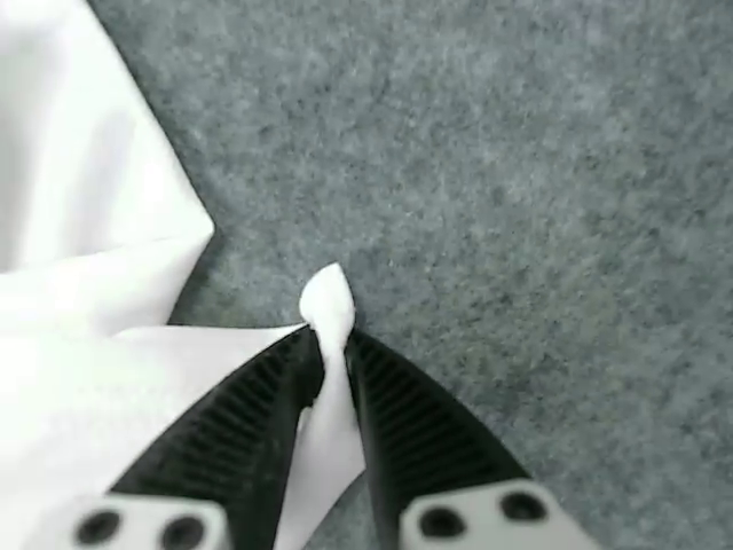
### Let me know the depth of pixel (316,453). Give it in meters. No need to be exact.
0.13 m

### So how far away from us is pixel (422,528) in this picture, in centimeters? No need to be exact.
7 cm

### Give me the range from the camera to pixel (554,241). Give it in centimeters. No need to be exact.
13 cm

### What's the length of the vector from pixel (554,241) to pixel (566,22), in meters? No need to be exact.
0.05 m

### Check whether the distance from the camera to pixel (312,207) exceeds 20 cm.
No

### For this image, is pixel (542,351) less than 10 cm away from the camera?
No

